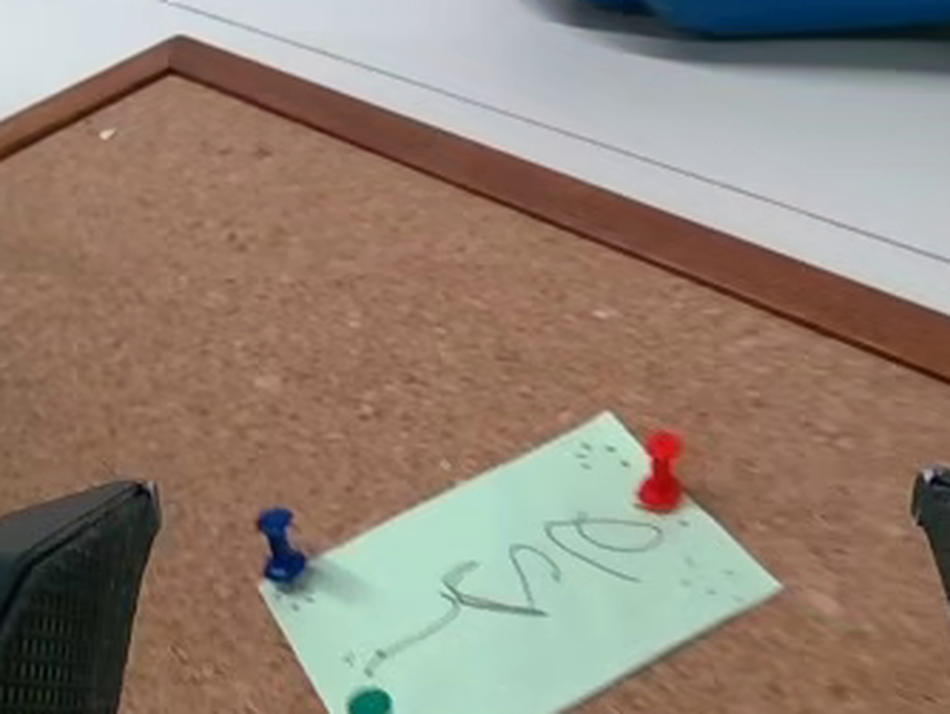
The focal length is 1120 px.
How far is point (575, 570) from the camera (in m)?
0.198
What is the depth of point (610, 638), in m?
0.187
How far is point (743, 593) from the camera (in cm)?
19.2
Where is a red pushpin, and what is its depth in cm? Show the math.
Position in the image: (661, 470)
Edges: (661, 430), (661, 513)
Apparent size = 513 − 430 = 83 px
Physical size ≈ 1.6 cm
Depth = focal length × physical size ÷ apparent size = 1120 × 1.6 ÷ 83 = 21.6 cm
